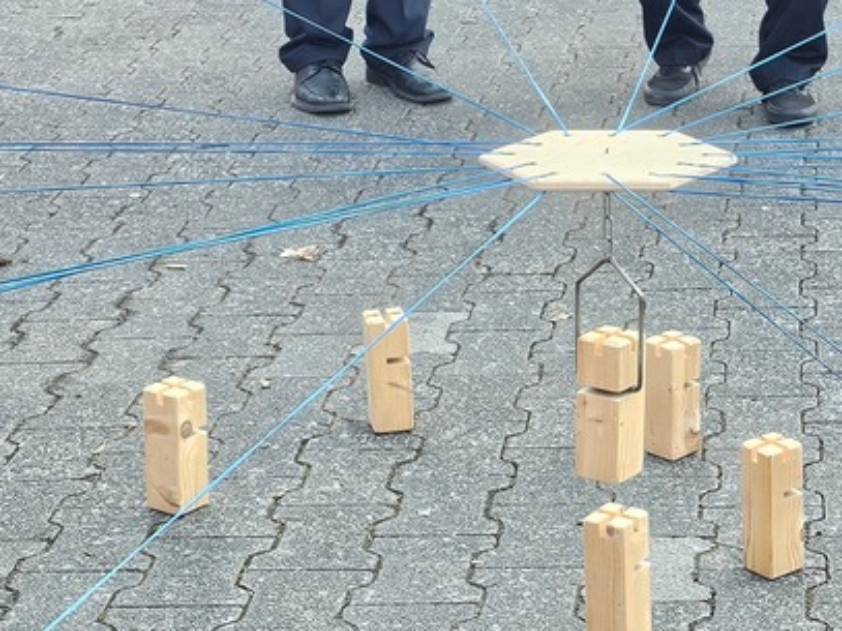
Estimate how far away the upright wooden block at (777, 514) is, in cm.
406.6
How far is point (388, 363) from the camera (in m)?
4.63
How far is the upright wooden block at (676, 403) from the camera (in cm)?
453.1
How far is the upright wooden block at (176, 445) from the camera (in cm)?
427.7
